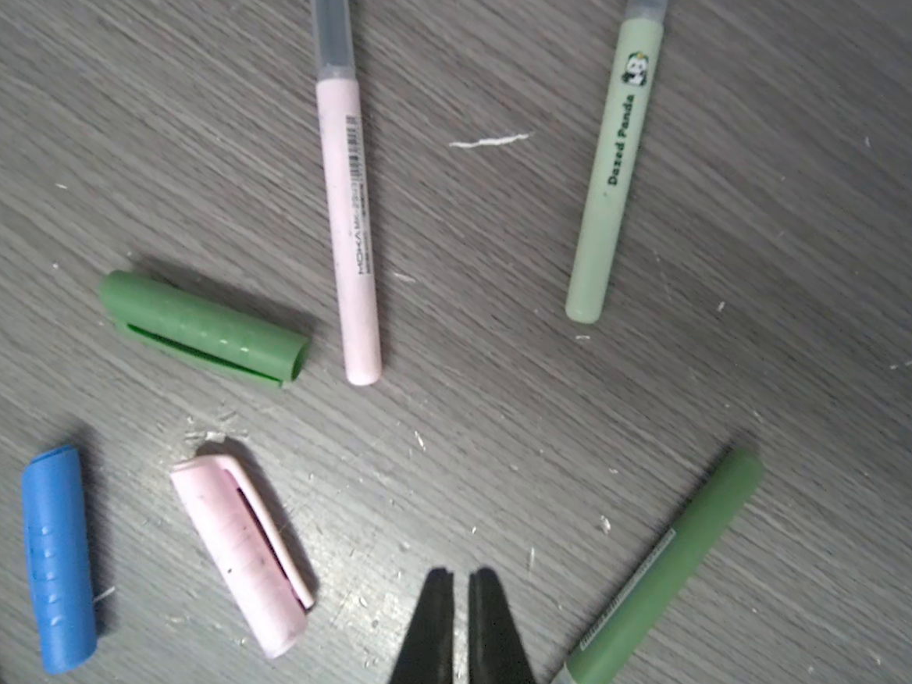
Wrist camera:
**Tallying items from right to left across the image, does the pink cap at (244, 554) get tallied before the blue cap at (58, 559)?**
yes

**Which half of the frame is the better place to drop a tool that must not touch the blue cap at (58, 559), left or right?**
right

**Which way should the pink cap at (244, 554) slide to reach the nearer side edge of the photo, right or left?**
left

